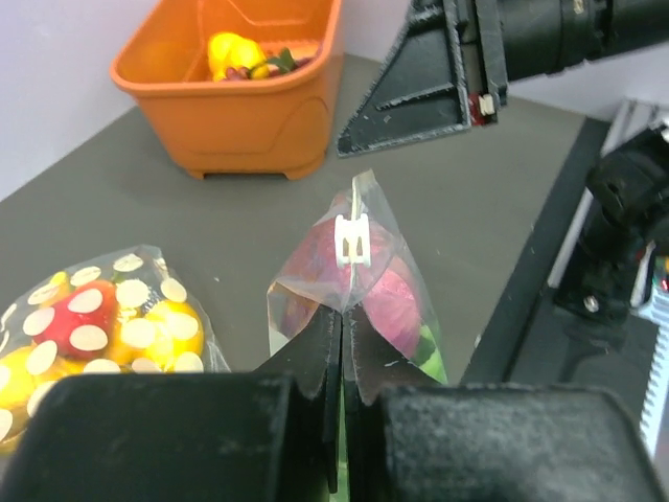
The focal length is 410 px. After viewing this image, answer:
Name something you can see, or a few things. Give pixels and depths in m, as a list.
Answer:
- white slider (352, 243): 0.127 m

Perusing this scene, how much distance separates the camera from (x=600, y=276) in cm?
43.9

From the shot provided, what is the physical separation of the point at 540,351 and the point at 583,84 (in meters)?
0.445

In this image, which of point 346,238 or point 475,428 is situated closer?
point 475,428

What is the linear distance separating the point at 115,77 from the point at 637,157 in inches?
22.11

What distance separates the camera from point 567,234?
498mm

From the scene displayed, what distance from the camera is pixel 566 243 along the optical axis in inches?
19.00

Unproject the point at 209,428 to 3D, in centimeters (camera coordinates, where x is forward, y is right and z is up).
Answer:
(3.2, -1.0, -1.4)

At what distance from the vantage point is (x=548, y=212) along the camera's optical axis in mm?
521

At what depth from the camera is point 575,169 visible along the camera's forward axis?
56.1 centimetres

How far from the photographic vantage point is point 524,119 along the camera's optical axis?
0.631 meters

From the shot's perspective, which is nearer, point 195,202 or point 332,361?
point 332,361

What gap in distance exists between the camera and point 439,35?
217 mm

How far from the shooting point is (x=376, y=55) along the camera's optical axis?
2.580ft

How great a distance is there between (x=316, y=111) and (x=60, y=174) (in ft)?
1.461

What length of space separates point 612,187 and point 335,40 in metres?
0.373

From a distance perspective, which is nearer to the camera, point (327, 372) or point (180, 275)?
point (327, 372)

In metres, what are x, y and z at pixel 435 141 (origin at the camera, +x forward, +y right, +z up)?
(0.617, 0.144, 0.166)
